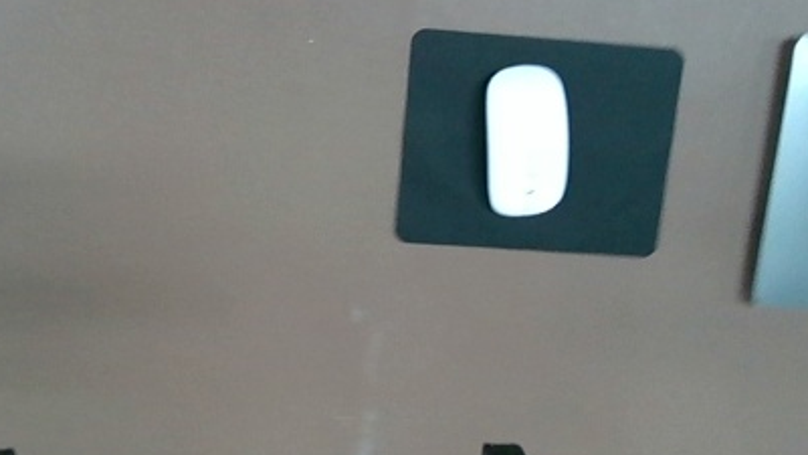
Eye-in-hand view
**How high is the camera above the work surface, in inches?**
It's 22.8 inches up.

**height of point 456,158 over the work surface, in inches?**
Its height is 0.0 inches.

